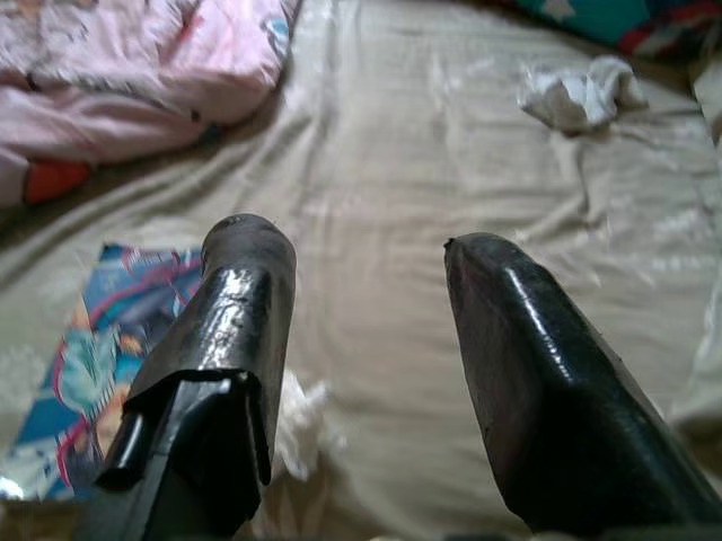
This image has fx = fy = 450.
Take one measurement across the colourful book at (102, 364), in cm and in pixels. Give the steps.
Real size ≈ 19.0 cm
Endpoints: (38, 498), (158, 250)
Size in pixels = √((158 - 38)² + (498 - 250)²) = 276 px
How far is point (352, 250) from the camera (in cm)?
40.4
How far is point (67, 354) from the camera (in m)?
0.306
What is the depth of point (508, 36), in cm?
74.7
